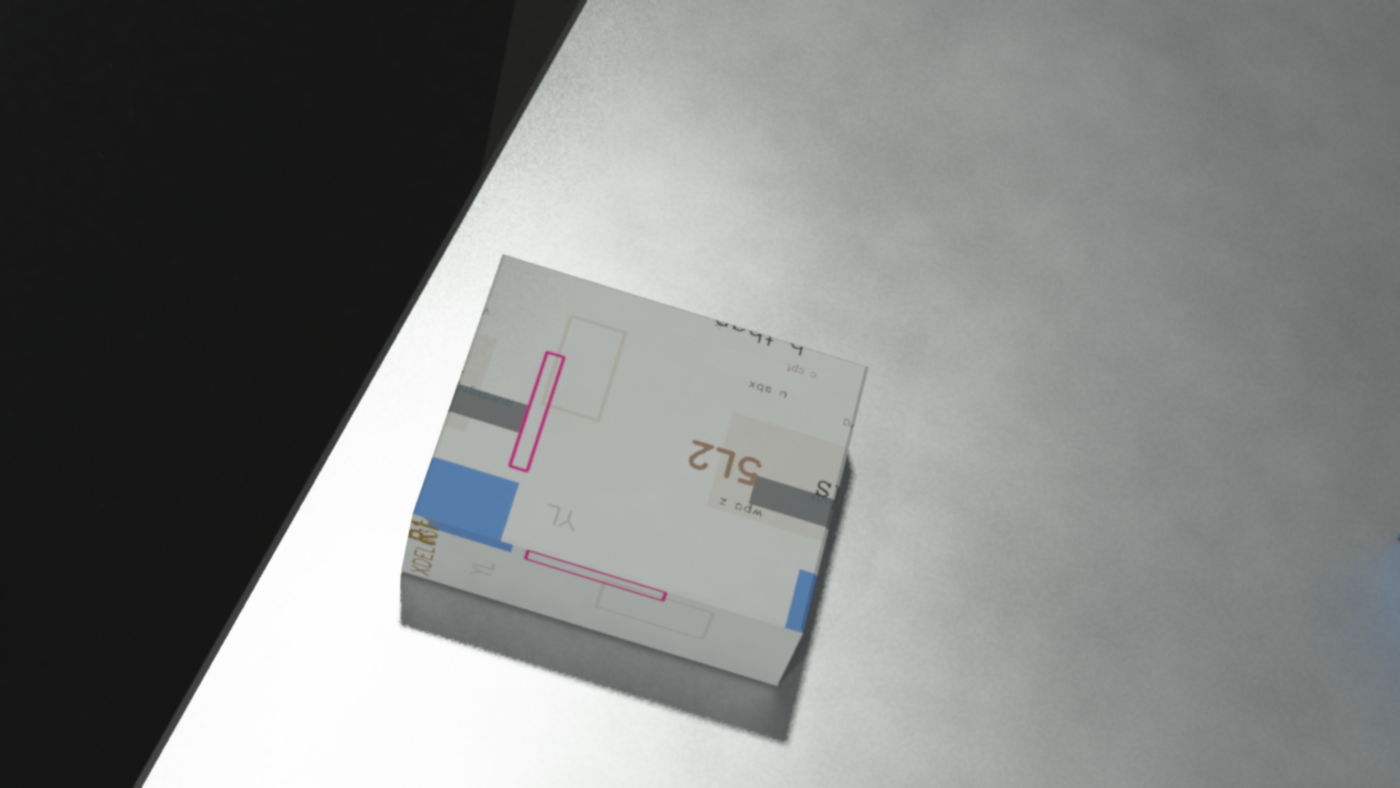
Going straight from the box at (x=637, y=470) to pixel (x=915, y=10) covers 0.173 m.
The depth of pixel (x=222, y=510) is 1.068 m.
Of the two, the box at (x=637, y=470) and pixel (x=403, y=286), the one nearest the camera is the box at (x=637, y=470).
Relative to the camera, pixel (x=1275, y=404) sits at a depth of 0.635 m.
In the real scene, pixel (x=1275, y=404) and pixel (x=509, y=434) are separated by 0.189 m, point to point.
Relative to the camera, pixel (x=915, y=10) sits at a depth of 0.677 m.
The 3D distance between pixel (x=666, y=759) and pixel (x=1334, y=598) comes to 0.160 m.
